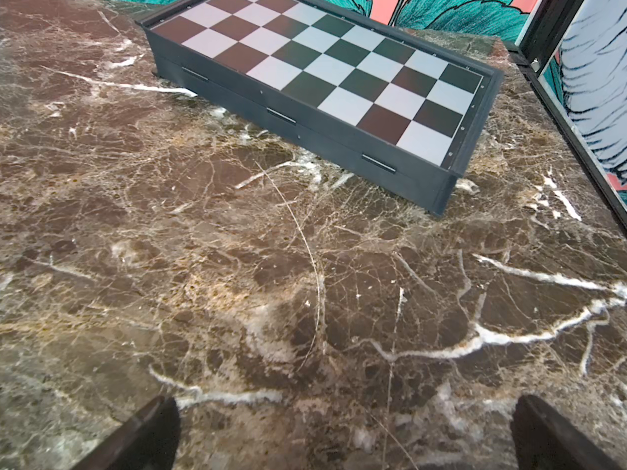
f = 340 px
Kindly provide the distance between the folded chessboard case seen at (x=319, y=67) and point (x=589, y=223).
21.7 cm
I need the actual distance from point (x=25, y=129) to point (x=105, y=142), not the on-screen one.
5.3 cm
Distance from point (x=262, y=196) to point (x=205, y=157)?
5.1 cm
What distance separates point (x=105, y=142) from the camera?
23.6 cm
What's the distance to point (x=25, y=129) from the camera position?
23.8 cm
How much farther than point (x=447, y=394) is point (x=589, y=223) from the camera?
6.0 cm
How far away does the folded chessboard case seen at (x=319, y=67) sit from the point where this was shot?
23.5 cm
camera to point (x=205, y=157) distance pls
23.3 cm
